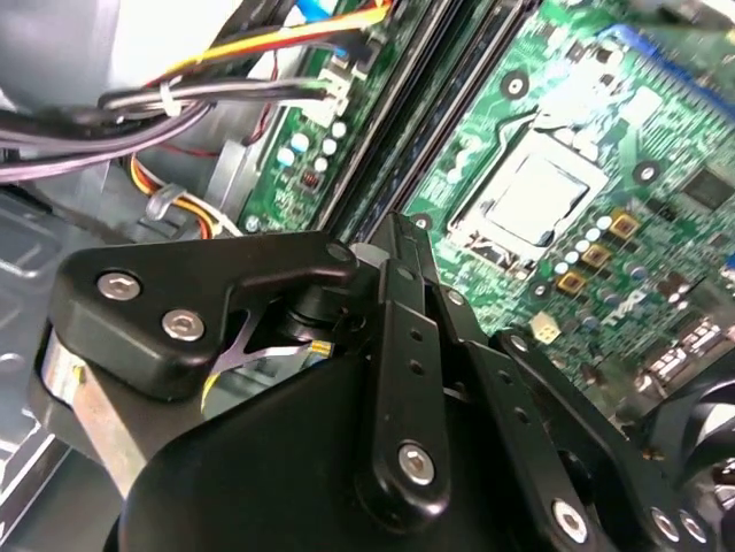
Q1. Roughly how far is the point at x=548, y=136 from the point at x=476, y=73 in the actual scene in metres? A rough figure will do.
A1. approx 0.04 m

Q2. Quick one: depth of the point at x=476, y=73 in metres? A rough figure will do.
A2. The depth is 0.18 m.

Q3. closer to camera: the point at x=688, y=29 or the point at x=299, y=176?
A3. The point at x=688, y=29 is nearer.

Q4. Taking the point at x=423, y=283 as the reference, how far behind it is the point at x=376, y=27 in depth in metres? A rough figure will do.
A4. 0.04 m more distance.

Q5. Please tell me the depth of the point at x=548, y=136 as seen from the camera. I need it in metres. A rough figure will do.
A5. The depth is 0.20 m.

